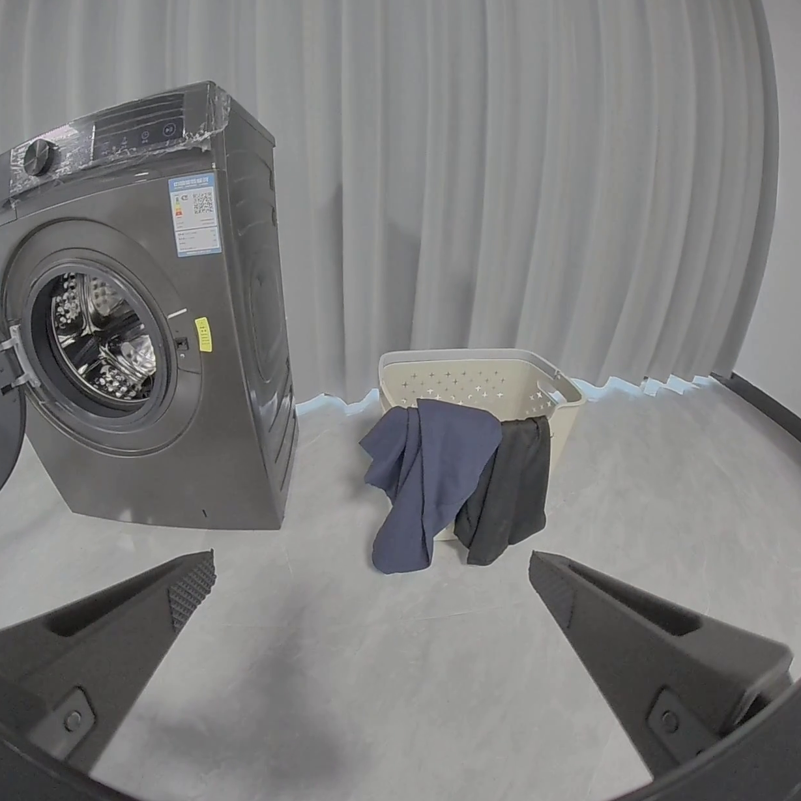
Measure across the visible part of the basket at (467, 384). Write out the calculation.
Real size ≈ 40.2 cm
Opposite edges: (386, 353), (572, 425)
Apparent size = √((572 − 386)² + (425 − 353)²) = 199 px
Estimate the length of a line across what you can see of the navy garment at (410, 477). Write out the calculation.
Real size ≈ 19.7 cm
Opposite edges: (363, 448), (460, 507)
Apparent size = √((460 − 363)² + (507 − 448)²) = 114 px
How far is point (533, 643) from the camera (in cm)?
48.1
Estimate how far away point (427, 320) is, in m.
1.063
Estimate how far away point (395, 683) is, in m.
0.444
